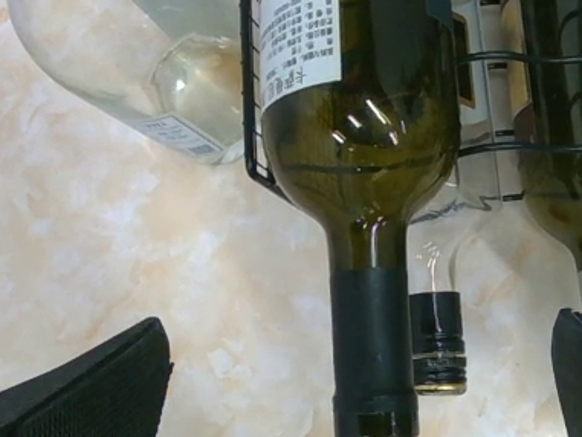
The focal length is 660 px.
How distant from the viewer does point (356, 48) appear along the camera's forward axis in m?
0.221

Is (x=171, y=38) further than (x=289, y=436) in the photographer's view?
No

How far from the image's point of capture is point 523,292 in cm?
35.6

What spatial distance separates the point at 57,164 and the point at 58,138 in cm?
1.9

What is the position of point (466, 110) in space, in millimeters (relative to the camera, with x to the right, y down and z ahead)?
(86, -53, 319)

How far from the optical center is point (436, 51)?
0.756 feet

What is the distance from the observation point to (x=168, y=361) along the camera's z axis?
151mm

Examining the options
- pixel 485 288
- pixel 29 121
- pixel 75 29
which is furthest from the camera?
pixel 29 121

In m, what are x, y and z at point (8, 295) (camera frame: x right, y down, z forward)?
(-0.191, 0.053, 0.470)

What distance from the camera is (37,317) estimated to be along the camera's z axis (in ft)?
1.505

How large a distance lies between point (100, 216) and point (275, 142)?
0.255m

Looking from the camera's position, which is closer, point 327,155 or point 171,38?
point 327,155

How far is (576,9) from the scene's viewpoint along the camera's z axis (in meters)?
0.296

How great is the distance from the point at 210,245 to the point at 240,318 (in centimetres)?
5.2

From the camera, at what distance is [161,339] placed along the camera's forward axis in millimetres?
145

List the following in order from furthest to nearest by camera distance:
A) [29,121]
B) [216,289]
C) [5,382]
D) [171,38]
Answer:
1. [29,121]
2. [5,382]
3. [216,289]
4. [171,38]

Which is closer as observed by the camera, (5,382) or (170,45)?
(170,45)

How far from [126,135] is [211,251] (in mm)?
106

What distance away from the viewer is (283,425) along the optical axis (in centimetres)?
38.6

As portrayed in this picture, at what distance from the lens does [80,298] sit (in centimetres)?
45.1

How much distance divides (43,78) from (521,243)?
1.162ft

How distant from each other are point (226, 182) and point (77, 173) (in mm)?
112

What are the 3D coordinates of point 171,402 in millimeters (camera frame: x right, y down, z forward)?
(-73, 114, 413)
